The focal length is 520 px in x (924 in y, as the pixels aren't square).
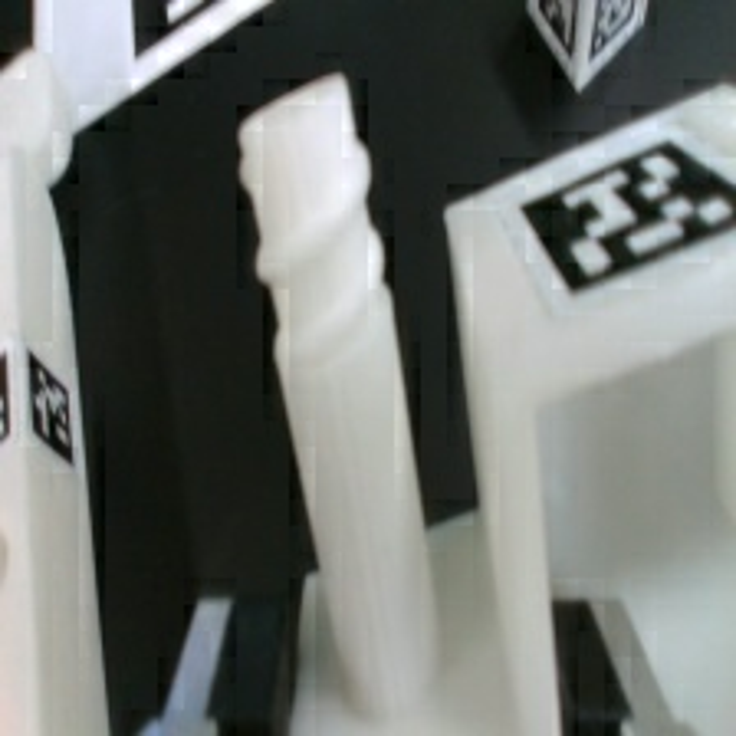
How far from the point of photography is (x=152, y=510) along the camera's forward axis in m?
0.184

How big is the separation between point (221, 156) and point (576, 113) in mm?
141

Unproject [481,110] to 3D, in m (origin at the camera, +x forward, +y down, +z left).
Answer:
(0.199, -0.054, -0.041)

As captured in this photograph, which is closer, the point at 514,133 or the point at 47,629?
the point at 47,629

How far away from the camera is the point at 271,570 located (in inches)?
6.68

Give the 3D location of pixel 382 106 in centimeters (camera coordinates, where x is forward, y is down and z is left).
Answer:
(20.9, -5.8, -0.4)

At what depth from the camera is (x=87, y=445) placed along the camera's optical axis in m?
0.196

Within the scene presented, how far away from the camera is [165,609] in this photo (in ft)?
0.569

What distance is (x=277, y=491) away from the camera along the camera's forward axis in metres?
0.176

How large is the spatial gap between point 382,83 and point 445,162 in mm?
36

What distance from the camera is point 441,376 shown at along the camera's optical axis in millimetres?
175

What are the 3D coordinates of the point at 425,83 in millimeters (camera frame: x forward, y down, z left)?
(208, -63, -21)

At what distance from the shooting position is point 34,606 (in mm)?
150

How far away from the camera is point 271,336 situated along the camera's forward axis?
0.192 m

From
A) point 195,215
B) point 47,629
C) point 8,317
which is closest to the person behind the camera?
point 47,629

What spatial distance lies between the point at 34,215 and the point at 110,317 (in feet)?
0.119

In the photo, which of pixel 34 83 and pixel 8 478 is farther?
pixel 34 83

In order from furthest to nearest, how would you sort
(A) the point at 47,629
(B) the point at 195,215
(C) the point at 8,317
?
(B) the point at 195,215 → (C) the point at 8,317 → (A) the point at 47,629

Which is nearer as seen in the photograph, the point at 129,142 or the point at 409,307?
the point at 409,307

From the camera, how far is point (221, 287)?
202 millimetres

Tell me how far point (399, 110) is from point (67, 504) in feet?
0.475

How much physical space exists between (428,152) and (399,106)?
0.019 metres

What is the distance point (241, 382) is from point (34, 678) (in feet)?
0.259
